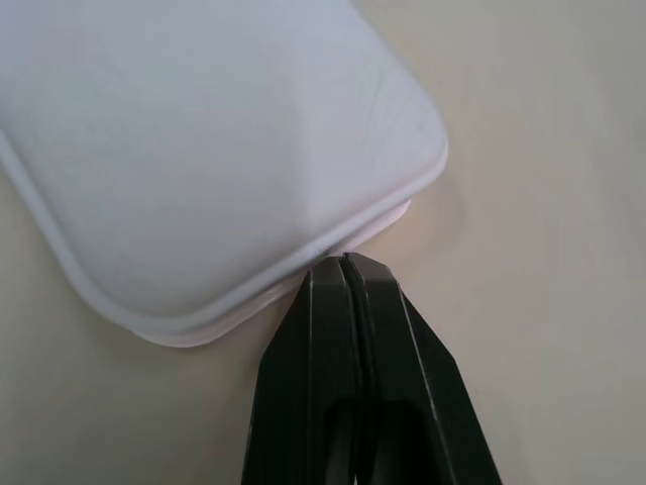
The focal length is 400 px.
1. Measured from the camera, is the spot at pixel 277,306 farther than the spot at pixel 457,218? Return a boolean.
false
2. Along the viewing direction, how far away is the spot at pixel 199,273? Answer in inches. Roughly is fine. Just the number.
3
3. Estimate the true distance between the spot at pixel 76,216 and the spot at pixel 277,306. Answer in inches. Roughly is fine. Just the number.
2
